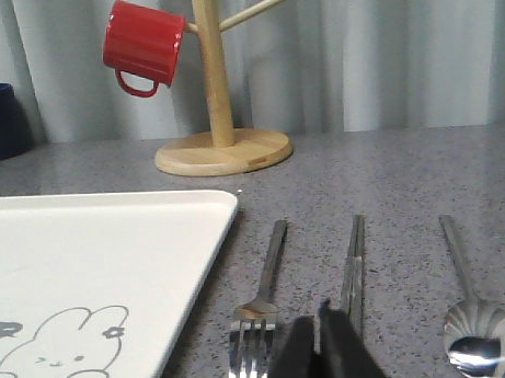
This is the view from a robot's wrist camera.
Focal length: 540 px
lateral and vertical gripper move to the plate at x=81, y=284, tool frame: 15.2 cm to the left, then 9.8 cm down.
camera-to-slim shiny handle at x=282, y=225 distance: 41.7 cm.
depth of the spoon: 26.0 cm.
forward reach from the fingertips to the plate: 21.0 cm.
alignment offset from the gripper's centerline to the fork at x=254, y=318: 3.3 cm to the left, then 8.1 cm down.
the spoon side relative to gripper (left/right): Right.
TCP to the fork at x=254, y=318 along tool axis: 14.3 cm.
